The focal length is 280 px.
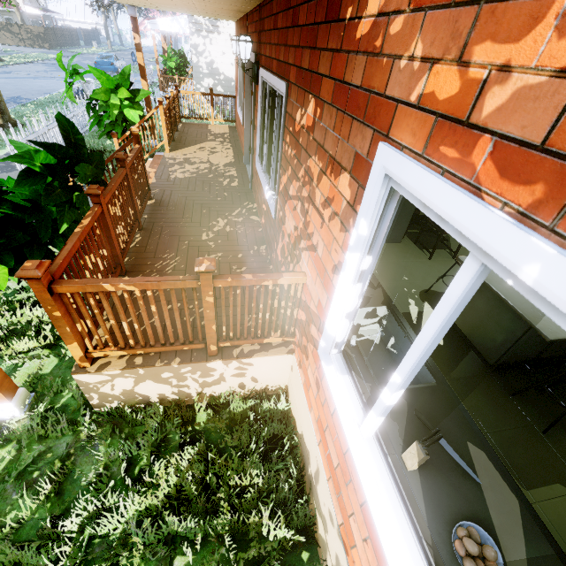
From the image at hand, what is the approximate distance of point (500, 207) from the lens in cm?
70

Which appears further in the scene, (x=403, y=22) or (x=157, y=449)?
(x=157, y=449)

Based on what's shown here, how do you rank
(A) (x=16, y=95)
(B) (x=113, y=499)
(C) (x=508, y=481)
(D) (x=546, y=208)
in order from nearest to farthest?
(D) (x=546, y=208), (C) (x=508, y=481), (B) (x=113, y=499), (A) (x=16, y=95)

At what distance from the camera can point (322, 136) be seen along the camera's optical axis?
6.12 feet

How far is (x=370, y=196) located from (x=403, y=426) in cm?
122

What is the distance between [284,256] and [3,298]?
4.03 m

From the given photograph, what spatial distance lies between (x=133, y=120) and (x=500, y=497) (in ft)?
28.0

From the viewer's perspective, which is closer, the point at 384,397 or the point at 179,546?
the point at 384,397

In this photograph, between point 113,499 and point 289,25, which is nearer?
point 113,499

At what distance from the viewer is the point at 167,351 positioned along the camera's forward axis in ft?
8.95

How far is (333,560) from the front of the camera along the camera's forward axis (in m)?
1.97

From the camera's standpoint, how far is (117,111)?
21.5 feet

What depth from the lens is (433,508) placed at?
1258 millimetres

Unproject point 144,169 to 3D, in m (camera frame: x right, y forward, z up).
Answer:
(-2.32, 4.75, 1.91)

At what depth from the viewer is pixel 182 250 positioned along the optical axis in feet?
13.2

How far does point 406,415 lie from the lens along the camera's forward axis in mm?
1577

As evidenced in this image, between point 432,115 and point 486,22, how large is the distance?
231 mm

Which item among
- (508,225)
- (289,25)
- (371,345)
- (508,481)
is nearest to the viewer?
(508,225)

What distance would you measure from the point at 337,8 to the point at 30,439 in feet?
13.9

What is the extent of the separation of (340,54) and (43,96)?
20665mm

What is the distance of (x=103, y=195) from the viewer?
3.04 metres

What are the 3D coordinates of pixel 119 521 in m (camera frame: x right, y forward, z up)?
(-1.34, 2.32, -1.96)

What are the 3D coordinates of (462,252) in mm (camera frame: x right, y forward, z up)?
(3073, 4832, 521)
